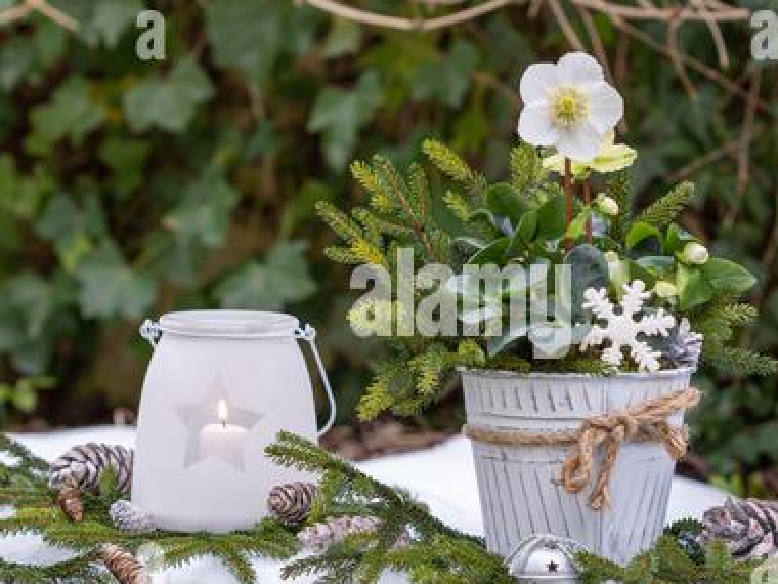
| sensor-to-grey metal pot at <539, 468> distance | 1.35 metres |
| sensor-to-white snowflake ornament distance | 1.33 metres |
| sensor-to-twine bow distance | 1.33 metres |
| sensor-to-pine cone at <340, 531> distance | 1.42 metres |
| sensor-to-frosted glass lantern at <220, 414> distance | 1.44 metres |
| longest extent of the pine cone at <340, 531> | 0.07 metres |
